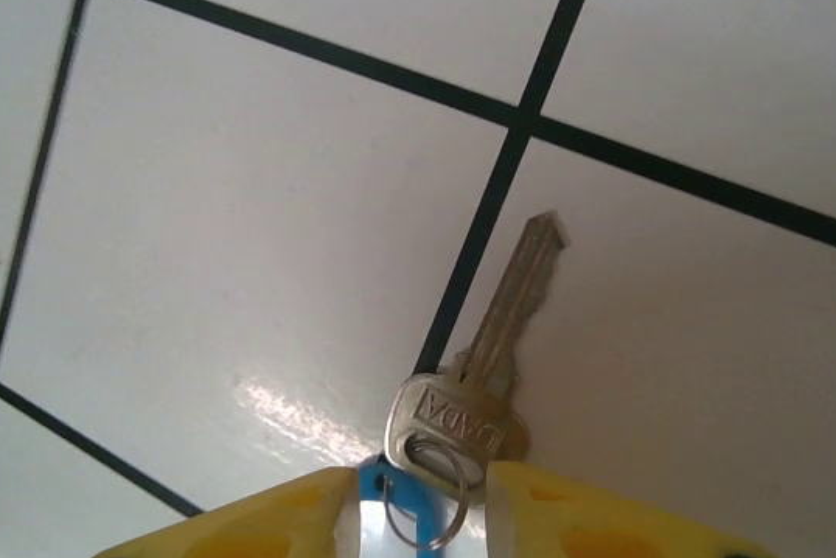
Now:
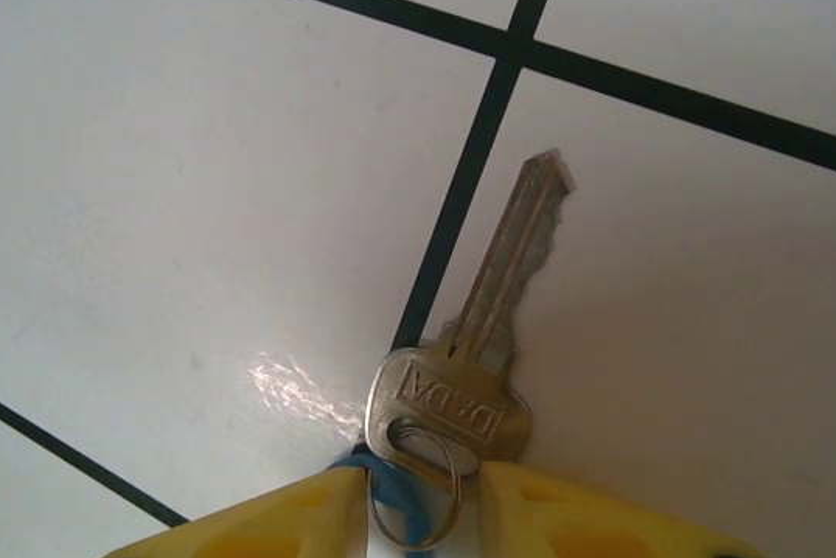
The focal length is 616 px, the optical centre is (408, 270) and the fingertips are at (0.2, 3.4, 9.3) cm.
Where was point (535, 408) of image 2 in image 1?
[532, 427]
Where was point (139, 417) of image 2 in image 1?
[183, 429]
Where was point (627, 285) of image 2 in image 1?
[612, 326]
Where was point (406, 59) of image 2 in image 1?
[432, 126]
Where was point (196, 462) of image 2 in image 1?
[235, 470]
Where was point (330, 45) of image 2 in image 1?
[368, 112]
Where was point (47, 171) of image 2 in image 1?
[109, 211]
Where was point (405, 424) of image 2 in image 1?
[419, 440]
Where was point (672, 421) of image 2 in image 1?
[651, 441]
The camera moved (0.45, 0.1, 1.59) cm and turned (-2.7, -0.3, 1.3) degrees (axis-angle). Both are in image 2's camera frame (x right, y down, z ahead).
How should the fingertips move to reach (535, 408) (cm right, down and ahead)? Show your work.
Match in image 1: (532, 427)
Lens distortion: small
Corrected for the turn = (532, 427) rotated by (2.7, 0.3, -1.3) degrees = (537, 394)
Disparity in y = 394 - 408 = -14 px
Pixels from centre = 394 - 270 = 124 px
Depth = (focal length × move down - pixels from centre × move ahead) / disparity = (616 × 0.1 - 124 × 1.59) / (-14) = (61.6 - 197.16) / (-14) = -135.56 / (-14) = 9.7 cm
Right of the camera = (x - centre x) × depth / focal length = (535 - 408) × 9.7 / 616 = 2.0 cm
Down from the camera = (y - centre y) × depth / focal length = (408 - 270) × 9.7 / 616 = 2.2 cm
Offset = (right, down, depth) - fingertips = (2.0, 2.2, 9.7) - (0.2, 3.4, 9.3) = (1.8, -1.2, 0.4) cm
Is that point where the fingertips would close? maybe
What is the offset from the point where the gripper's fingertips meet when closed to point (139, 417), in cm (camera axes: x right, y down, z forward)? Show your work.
Match in image 1: (183, 429)
Lens distortion: small
Corrected for the turn = (183, 429) rotated by (2.7, 0.3, -1.3) degrees = (192, 403)
Disparity in x = 192 - 139 = 53 px
Pixels from centre = 192 - 408 = -216 px
Depth = (focal length × move right - pixels from centre × move ahead) / disparity = (616 × 0.45 - (-216) × 1.59) / 53 = (277.2 - (-343.44)) / 53 = 620.64 / 53 = 11.7 cm
Right of the camera = (x - centre x) × depth / focal length = (139 - 408) × 11.7 / 616 = -5.1 cm
Down from the camera = (y - centre y) × depth / focal length = (417 - 270) × 11.7 / 616 = 2.8 cm
Offset = (right, down, depth) - fingertips = (-5.1, 2.8, 11.7) - (0.2, 3.4, 9.3) = (-5.3, -0.6, 2.4) cm
Is that point where the fingertips would close? no
